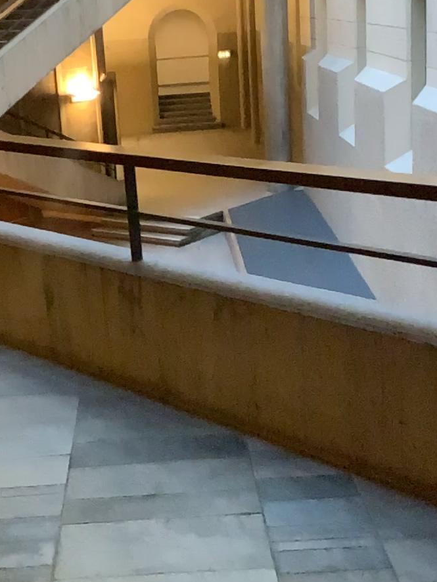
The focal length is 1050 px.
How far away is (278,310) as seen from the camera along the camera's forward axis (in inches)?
138

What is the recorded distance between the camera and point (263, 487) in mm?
3271

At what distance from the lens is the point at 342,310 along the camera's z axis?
333 centimetres

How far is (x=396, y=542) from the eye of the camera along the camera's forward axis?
2919 mm

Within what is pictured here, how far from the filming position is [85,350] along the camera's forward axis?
4.31 m

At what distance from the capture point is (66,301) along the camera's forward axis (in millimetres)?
4377

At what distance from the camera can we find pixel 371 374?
3271 mm

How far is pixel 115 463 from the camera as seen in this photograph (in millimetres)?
3467

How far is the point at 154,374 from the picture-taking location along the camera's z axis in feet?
13.2
